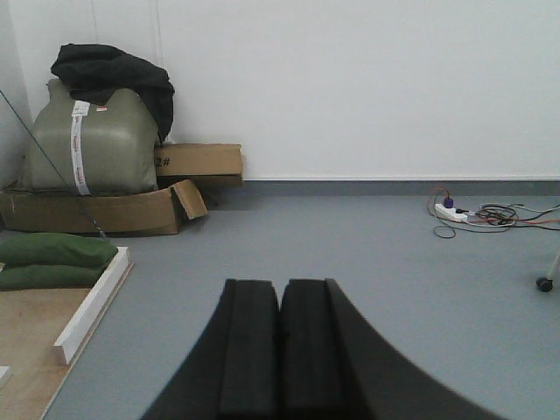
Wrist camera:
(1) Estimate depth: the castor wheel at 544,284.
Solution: The castor wheel at 544,284 sits about 1.752 metres away.
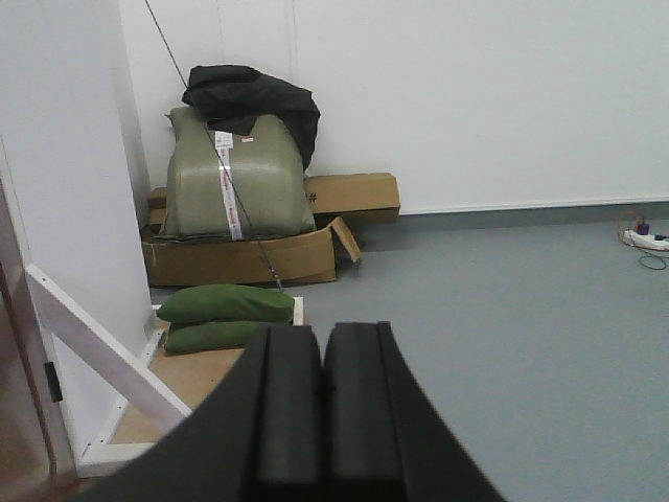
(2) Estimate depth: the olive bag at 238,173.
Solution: The olive bag at 238,173 sits about 2.089 metres away.
